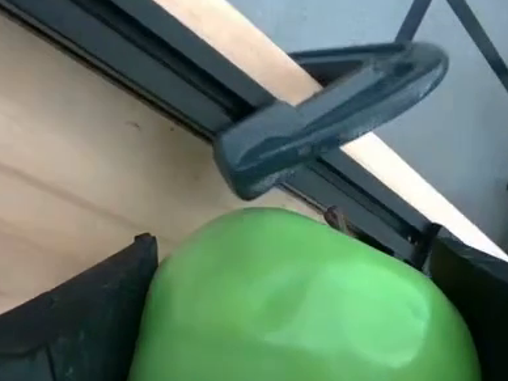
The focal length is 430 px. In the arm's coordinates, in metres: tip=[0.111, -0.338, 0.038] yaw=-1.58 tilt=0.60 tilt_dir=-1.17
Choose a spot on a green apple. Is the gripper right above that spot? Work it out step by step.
Green apple: at (303, 316)
Spot straight below the gripper: (302, 252)
Offset right in the picture ≈ -0.022 m
Offset up in the picture ≈ -0.001 m
Picture right, in the arm's axes = (cos(yaw), sin(yaw)) = (cos(-1.58), sin(-1.58)) = (-0.009, -1.000)
Picture up, in the arm's axes = (-sin(yaw), cos(yaw)) = (1.000, -0.009)
Move = offset right * picture right + offset up * picture up = -0.022 * (-0.009, -1.000) + (-0.001) * (1.000, -0.009) = (-0.001, 0.022) m
Target = tip + move = (0.111, -0.338) + (-0.001, 0.022) = (0.110, -0.316) m
Length of the move = sqrt((-0.001)^2 + 0.022^2) = 0.022 m
Lined up (within 0.02 m)? 0.022 >= 0.02, so no
